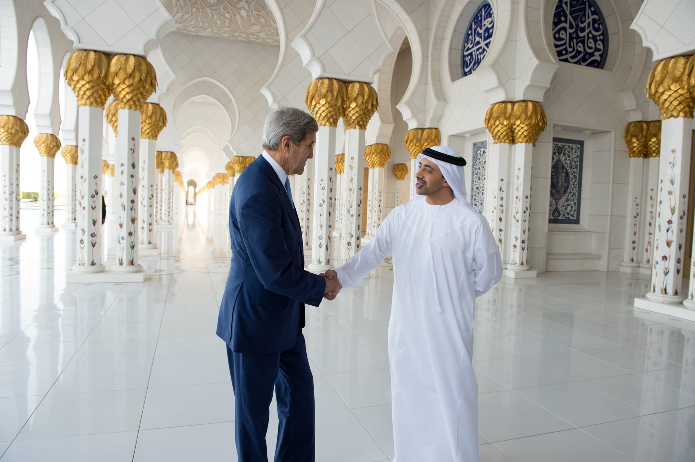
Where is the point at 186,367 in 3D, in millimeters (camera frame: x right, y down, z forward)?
(-939, 799, 2686)

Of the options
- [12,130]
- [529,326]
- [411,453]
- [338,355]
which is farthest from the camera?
[12,130]

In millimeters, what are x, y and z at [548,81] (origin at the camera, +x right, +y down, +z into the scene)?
(2834, -2109, 6484)

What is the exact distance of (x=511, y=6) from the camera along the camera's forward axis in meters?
6.55

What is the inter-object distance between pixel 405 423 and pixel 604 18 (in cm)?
811

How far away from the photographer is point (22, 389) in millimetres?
2305

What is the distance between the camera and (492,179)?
7184mm

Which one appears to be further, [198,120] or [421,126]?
[198,120]

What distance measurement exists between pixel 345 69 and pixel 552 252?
4.44 meters

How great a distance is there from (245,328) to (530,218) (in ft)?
21.2

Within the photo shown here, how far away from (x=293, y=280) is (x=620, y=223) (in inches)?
311

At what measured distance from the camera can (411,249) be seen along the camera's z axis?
1724mm

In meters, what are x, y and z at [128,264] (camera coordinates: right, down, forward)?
(-2.55, 0.39, 5.36)

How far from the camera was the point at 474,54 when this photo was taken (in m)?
7.48

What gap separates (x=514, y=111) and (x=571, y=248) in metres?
2.58

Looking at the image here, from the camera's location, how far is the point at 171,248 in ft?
28.8

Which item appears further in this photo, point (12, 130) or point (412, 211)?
point (12, 130)

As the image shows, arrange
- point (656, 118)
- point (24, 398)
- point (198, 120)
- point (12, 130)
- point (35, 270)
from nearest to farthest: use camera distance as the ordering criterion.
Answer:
point (24, 398) < point (35, 270) < point (656, 118) < point (12, 130) < point (198, 120)

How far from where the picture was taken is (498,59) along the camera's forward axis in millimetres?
6531

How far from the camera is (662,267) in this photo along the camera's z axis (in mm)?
4875

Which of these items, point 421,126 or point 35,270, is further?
point 421,126

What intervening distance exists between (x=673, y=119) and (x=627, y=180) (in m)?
3.21

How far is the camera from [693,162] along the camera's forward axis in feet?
24.7
